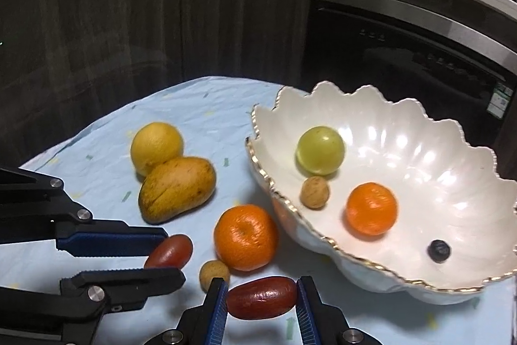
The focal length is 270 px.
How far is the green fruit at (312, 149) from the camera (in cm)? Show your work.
Real span ≈ 4.6 cm
Edge pixels: (296, 147), (344, 154)
Apparent span = √((344 - 296)² + (154 - 147)²) = 49 px
Distance from the camera = focal length × real span / apparent span = 270 × 4.6 / 49 = 25.3 cm
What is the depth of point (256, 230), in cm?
18.3
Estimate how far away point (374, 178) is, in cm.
28.0
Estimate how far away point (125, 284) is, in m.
0.105
